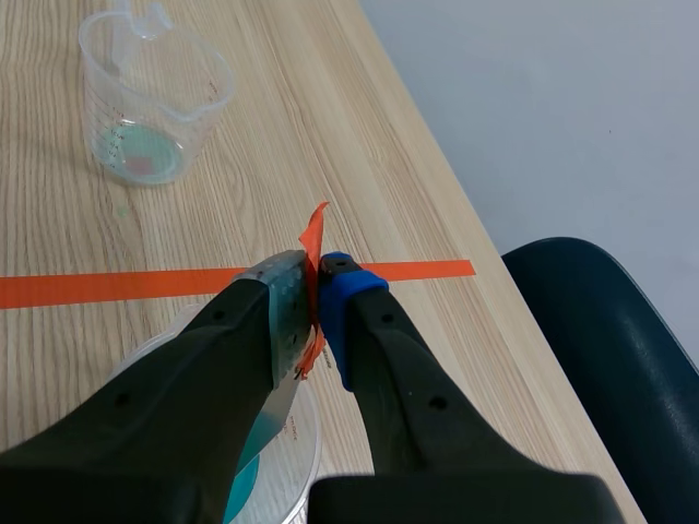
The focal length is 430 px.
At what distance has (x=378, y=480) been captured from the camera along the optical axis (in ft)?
0.14

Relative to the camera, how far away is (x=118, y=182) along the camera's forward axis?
300mm

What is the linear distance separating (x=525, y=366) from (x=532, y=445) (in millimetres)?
81

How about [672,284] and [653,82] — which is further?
[672,284]

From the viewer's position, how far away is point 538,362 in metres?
0.44

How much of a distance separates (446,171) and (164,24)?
367 millimetres

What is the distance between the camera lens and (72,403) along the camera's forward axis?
215 mm

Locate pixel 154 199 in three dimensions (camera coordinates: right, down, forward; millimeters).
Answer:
(-146, -44, 309)

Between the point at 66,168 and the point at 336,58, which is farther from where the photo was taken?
the point at 336,58

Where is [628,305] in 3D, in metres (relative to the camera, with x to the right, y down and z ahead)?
(0.307, 0.052, 0.477)

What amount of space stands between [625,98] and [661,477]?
0.71 metres

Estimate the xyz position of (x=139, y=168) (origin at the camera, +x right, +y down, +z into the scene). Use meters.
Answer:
(-0.148, -0.062, 0.291)

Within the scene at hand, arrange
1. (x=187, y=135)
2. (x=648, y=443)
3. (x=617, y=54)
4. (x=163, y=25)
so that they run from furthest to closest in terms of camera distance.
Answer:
(x=617, y=54) → (x=648, y=443) → (x=163, y=25) → (x=187, y=135)

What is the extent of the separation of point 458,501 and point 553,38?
3.041 feet

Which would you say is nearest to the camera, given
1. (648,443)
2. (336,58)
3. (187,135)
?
(187,135)

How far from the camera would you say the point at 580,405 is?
1.436 feet

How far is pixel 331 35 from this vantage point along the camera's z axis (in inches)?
23.74

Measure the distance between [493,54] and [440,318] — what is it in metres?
0.65

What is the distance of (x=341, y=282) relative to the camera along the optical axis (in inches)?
4.17

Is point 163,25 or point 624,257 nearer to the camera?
point 163,25

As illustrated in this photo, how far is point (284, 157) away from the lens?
1.344 ft

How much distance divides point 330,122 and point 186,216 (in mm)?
229

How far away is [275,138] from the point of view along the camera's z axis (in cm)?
42.0
